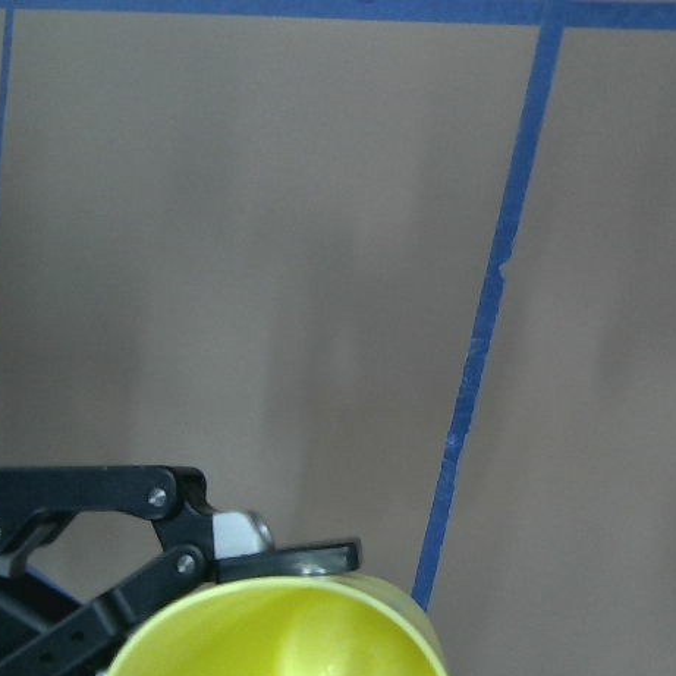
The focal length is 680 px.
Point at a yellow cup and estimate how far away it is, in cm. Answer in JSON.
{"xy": [245, 641], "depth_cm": 19.2}
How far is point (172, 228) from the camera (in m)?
0.398
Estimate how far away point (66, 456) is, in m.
0.469
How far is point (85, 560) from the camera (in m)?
0.469
